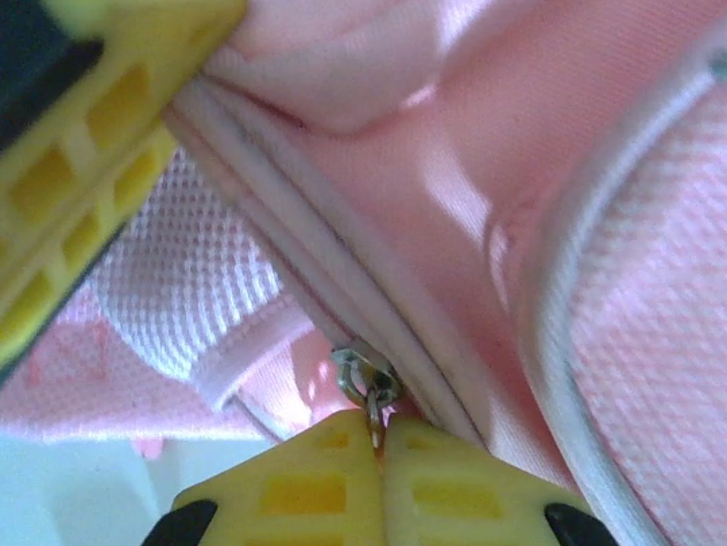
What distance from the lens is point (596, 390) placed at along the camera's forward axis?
0.267ft

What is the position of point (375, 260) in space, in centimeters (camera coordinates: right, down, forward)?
(0.2, -0.2, 8.8)

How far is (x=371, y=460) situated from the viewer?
76 mm

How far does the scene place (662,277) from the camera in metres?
0.077

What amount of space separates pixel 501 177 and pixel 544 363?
1.21 inches

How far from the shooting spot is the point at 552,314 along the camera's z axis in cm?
7.9

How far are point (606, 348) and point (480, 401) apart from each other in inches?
0.85

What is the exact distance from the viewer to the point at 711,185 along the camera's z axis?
73 mm

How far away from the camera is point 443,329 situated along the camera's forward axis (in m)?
0.088

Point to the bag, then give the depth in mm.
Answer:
[672,336], 78 mm

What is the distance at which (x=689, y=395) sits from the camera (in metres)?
0.078

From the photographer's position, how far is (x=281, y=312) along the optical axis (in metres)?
0.102

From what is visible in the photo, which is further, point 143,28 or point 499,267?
point 499,267

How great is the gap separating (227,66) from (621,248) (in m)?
0.065

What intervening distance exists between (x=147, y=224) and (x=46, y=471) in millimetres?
162

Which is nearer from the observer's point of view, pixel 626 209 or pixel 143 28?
pixel 143 28

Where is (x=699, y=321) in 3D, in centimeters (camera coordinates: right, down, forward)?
(5.0, 0.7, 7.7)
